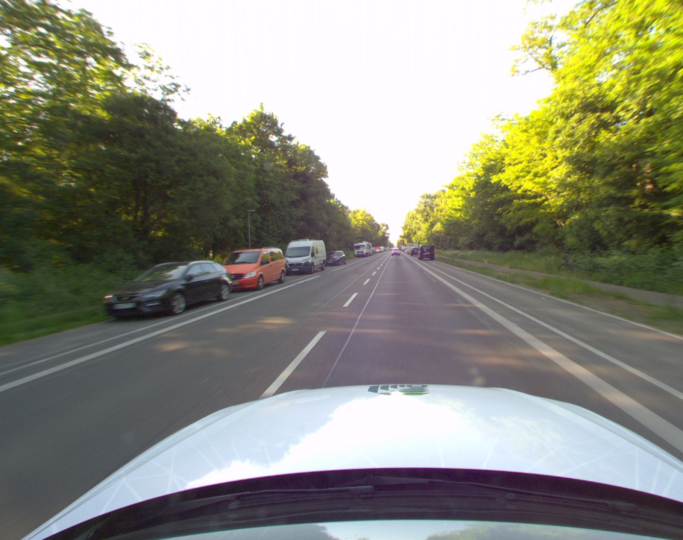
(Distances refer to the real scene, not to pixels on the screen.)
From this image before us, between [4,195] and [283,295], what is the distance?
12.7m

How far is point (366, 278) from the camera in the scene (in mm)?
19158

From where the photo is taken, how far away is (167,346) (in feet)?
22.6

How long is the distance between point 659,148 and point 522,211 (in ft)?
49.4

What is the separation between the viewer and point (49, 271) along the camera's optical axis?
55.9ft

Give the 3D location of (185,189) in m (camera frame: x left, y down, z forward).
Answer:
(7.70, -4.06, 19.61)

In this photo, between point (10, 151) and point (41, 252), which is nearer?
point (41, 252)

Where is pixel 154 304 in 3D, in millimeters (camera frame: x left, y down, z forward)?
(4706, 853, 10285)

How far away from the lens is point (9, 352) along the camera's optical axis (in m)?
7.81

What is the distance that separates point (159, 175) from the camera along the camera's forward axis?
19197 mm

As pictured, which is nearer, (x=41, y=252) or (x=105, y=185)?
(x=41, y=252)

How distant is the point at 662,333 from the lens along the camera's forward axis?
18.6 feet

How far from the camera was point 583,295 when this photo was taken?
10.9 m

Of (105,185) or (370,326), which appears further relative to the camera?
(105,185)

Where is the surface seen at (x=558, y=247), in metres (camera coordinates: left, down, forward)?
(-16.19, -1.63, 25.03)

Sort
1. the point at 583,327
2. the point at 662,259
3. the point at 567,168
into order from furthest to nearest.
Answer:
the point at 567,168
the point at 662,259
the point at 583,327

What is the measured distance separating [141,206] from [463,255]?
113 ft

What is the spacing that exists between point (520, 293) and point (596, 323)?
15.2ft

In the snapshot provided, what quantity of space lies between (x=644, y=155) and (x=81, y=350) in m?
19.8

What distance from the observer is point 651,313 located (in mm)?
7385

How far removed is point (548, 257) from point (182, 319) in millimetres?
18737

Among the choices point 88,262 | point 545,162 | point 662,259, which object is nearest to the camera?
point 662,259

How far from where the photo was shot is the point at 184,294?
11182 millimetres
